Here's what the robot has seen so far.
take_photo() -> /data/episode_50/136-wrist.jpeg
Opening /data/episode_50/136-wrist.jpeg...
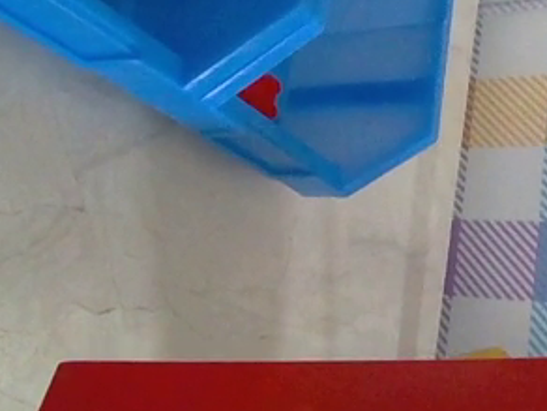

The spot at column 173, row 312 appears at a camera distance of 16.5 inches.
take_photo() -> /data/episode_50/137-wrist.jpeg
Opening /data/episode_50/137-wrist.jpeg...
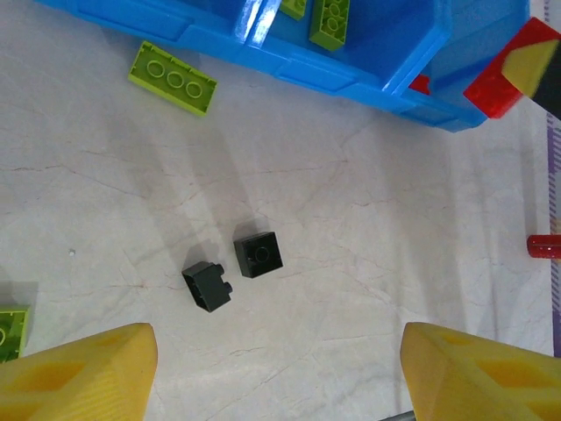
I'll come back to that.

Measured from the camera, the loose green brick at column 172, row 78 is 10.7 inches away.
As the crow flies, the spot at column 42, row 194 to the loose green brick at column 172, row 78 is 5.0 inches.
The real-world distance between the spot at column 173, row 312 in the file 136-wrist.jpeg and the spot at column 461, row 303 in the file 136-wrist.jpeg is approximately 18.6 inches.
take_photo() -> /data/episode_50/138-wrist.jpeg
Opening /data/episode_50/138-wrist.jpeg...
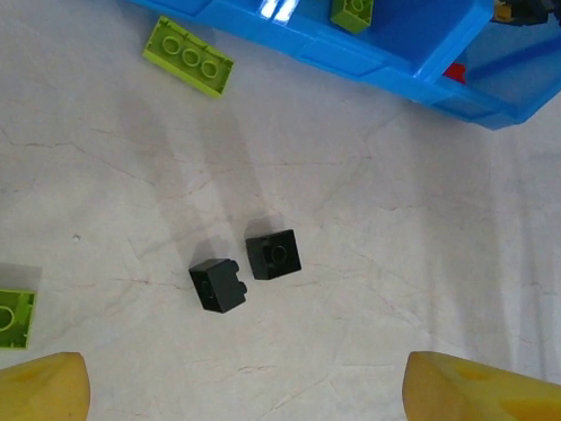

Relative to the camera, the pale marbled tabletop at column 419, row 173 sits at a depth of 18.0 inches.
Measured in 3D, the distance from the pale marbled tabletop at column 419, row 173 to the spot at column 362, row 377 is 8.1 inches.
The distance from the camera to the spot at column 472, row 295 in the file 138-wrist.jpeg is 19.0 inches.
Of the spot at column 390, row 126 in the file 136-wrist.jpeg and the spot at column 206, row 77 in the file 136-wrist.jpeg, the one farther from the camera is the spot at column 390, row 126 in the file 136-wrist.jpeg.
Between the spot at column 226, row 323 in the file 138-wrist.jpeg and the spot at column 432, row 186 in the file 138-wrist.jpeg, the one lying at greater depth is the spot at column 432, row 186 in the file 138-wrist.jpeg.
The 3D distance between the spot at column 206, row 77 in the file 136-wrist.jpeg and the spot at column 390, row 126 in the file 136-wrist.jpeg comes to 6.1 inches.
